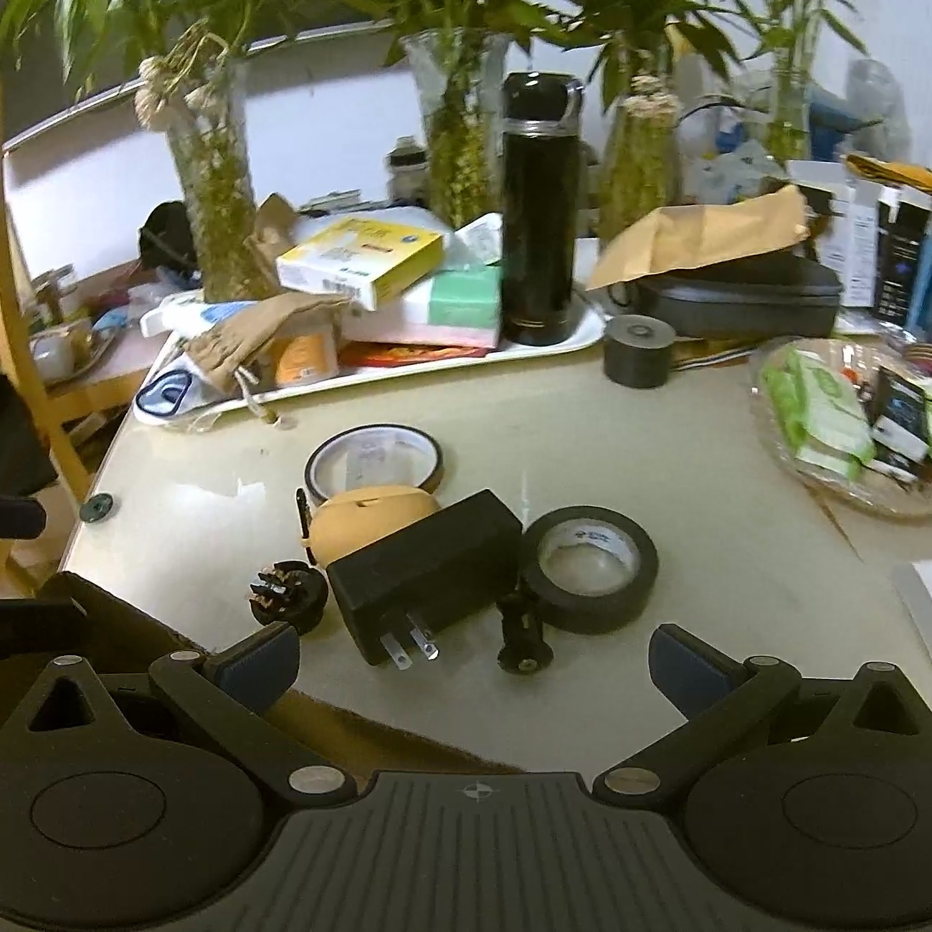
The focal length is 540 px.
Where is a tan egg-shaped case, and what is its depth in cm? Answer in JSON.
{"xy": [369, 517], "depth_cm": 25.6}
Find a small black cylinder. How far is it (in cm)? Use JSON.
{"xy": [638, 352], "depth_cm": 39.2}
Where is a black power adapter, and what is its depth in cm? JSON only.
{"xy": [423, 567], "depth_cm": 21.9}
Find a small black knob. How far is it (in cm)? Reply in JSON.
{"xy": [523, 639], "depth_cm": 23.5}
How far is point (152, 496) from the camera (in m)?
0.341
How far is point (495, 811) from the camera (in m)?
0.049
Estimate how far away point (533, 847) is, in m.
0.043
